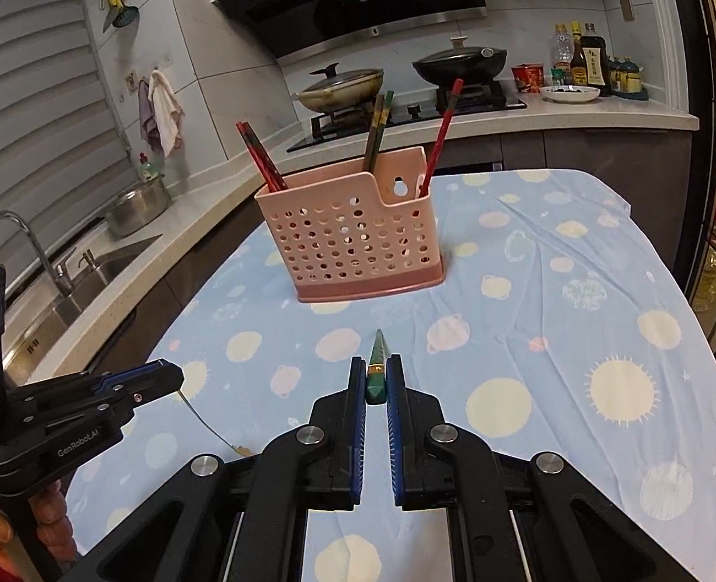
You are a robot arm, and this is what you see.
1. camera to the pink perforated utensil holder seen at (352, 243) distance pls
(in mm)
362 millimetres
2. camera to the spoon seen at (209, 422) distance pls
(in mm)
305 millimetres
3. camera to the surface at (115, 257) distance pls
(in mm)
809 millimetres
